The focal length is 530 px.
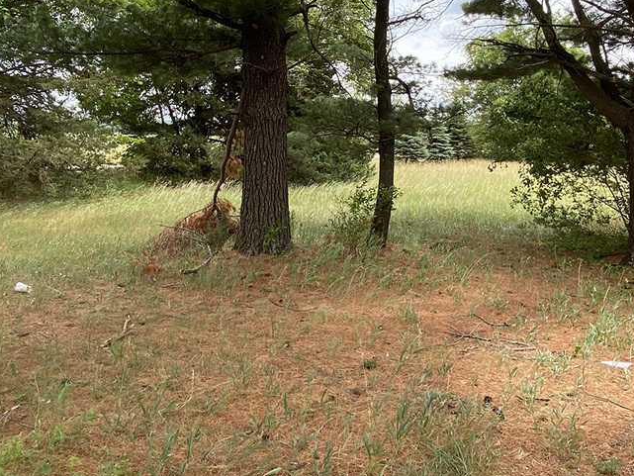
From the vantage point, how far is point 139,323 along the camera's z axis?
4785mm

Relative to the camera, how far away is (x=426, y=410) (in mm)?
3084

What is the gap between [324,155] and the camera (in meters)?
9.82

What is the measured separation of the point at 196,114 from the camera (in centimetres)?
1883

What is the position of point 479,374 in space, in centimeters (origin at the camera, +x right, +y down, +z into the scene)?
(113, 89, 375)

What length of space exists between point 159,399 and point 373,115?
169 inches

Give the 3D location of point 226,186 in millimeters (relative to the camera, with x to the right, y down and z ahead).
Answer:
(-2331, -1510, 14528)

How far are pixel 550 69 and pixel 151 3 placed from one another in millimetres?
5699

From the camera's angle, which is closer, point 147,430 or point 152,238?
point 147,430

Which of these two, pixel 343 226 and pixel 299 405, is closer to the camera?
pixel 299 405

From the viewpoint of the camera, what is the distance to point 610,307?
16.7 ft

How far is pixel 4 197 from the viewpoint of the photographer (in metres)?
13.5

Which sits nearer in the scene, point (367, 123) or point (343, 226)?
point (367, 123)

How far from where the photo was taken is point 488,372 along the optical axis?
12.4ft

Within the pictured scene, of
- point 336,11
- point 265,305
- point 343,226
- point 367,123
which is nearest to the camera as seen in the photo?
point 265,305

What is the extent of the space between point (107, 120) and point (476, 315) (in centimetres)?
1720

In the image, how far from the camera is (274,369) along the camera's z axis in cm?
387

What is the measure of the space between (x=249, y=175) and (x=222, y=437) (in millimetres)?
4074

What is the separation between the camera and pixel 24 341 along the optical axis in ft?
14.4

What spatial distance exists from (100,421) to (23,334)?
1.79 metres

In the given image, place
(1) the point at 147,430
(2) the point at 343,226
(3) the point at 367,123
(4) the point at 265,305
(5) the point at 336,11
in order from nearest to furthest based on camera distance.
(1) the point at 147,430
(4) the point at 265,305
(3) the point at 367,123
(2) the point at 343,226
(5) the point at 336,11

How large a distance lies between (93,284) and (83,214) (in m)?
5.75

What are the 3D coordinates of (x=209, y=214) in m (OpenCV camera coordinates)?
(-1.43, -0.40, 7.49)
